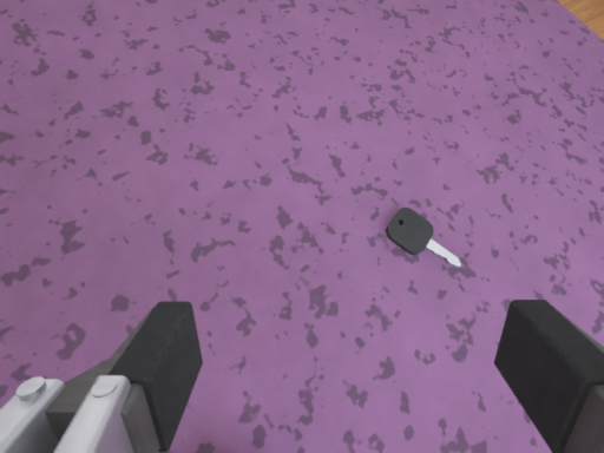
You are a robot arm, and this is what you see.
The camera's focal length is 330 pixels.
1. Should the arm shift up or down, in the image from its camera, to be aimed at point (x=426, y=393)? Answer in a sentence.
It has to go down to point at point (x=426, y=393).
2. How far does the hand have to reach forward to get level with the key @ (x=417, y=235)? Answer in centimeters. Tell me briefly.
Roughly 10.7 cm ahead of the tips.
3. Please estimate the fingertips' distance from point (x=575, y=153). Answer in centimeters. Tell me briefly.
About 27.2 cm from point (x=575, y=153).
4. Determine if the end effector, advanced 2.7 cm along its pointing direction, would still be short of point (x=92, y=309).
Yes.
5. Align with the key @ (x=417, y=235): left or right? Tell me briefly.
My answer: right.
6. How far across, left or right, is point (x=92, y=309) from the jaws? Answer in centimeters. Tell me briefly.
Maybe 11.5 cm left.
7. Along the gripper's forward direction, how far do the fingertips have left to point (x=426, y=393)? Answer in centimeters. Tell me briefly.
Approx. 4.7 cm.
8. Is point (x=426, y=393) left or right of the robot hand? Tell me briefly.
Easy: right.
